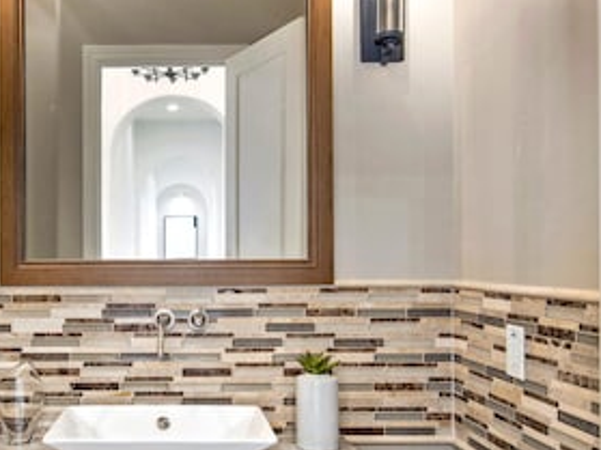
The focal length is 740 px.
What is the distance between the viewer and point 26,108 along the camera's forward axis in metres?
2.02

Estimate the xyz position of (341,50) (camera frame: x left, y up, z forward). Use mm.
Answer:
(-104, 490, 2176)

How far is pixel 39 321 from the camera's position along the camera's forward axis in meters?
1.99

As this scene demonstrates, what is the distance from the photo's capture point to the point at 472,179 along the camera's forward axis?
2.07m

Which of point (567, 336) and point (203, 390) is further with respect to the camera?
point (203, 390)

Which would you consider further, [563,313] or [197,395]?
[197,395]

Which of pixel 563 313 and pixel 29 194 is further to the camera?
pixel 29 194

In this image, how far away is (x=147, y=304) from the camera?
2.05 m

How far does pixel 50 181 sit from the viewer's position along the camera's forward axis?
2.03 metres

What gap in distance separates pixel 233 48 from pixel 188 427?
3.45 ft

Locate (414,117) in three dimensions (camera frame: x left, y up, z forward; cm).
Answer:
(-31, 30, 220)

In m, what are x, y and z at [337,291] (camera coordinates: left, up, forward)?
(-0.10, -0.19, 2.14)

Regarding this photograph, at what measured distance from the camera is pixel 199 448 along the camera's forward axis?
1585 mm

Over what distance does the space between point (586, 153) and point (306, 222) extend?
81 centimetres

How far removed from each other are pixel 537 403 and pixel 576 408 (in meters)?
0.17

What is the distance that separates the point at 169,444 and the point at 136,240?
0.68 m

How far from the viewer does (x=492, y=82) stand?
195cm

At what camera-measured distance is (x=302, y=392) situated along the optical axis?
1.93 m

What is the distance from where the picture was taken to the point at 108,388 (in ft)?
6.62

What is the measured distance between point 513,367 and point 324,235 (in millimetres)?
608

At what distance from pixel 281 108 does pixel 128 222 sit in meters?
0.54
